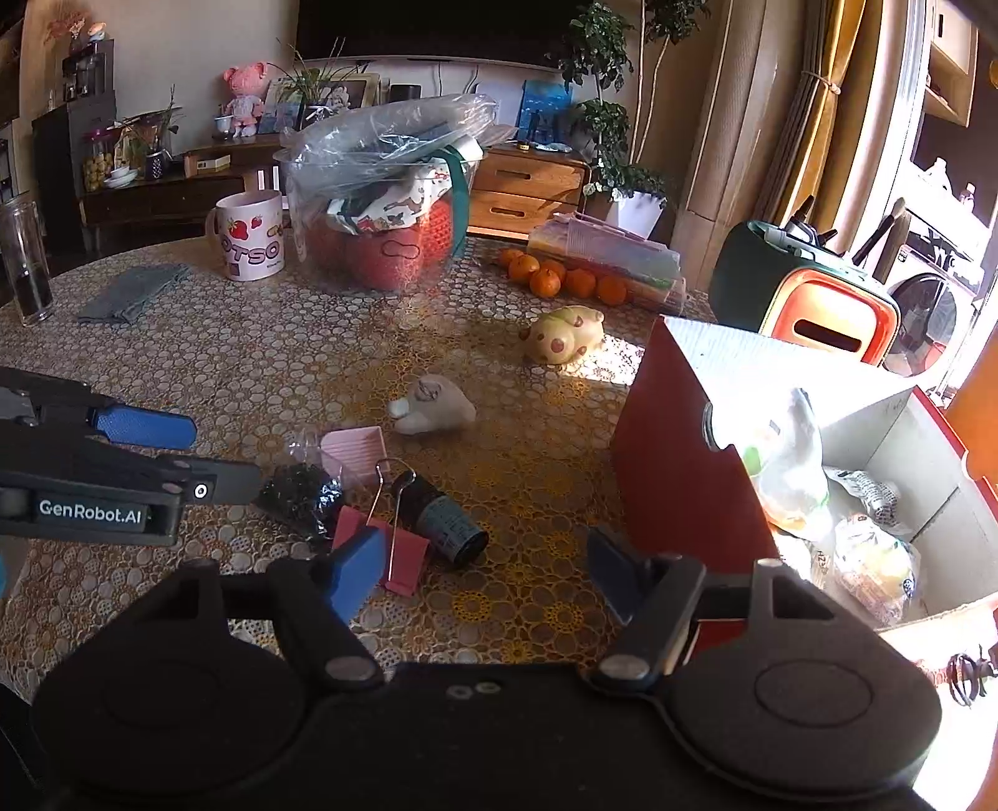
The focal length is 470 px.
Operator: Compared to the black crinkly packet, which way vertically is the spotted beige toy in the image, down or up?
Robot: up
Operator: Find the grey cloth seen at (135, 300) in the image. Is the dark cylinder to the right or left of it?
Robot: right
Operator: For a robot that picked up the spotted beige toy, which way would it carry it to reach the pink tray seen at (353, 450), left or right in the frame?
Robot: left
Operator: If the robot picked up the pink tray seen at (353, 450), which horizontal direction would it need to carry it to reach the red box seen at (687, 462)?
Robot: right
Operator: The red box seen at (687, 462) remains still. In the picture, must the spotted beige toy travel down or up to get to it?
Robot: down
